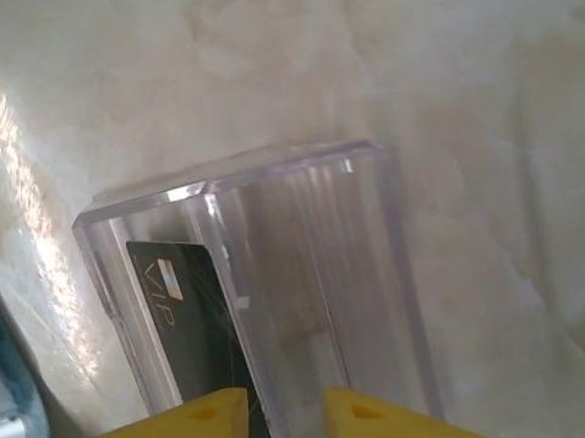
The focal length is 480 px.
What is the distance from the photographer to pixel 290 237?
0.489ft

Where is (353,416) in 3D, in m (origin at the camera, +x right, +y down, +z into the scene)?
(0.010, 0.032, 0.076)

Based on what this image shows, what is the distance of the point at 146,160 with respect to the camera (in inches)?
5.77

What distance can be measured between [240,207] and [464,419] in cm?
10.3

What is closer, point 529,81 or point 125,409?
point 529,81

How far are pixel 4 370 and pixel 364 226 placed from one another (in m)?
0.128

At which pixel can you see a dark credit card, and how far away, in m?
(184,304), 0.122 m

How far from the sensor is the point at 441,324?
0.507 ft

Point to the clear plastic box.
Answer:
[349, 262]

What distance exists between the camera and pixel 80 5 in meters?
0.138

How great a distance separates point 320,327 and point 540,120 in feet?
0.298

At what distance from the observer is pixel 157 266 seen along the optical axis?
0.415 ft

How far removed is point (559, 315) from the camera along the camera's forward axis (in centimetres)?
15.3

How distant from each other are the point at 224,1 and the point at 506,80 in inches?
3.29

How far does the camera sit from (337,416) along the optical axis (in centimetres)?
7.6

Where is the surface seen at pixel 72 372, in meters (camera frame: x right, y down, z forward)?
(-0.075, 0.053, 0.162)

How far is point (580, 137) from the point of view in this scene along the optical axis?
0.467 feet
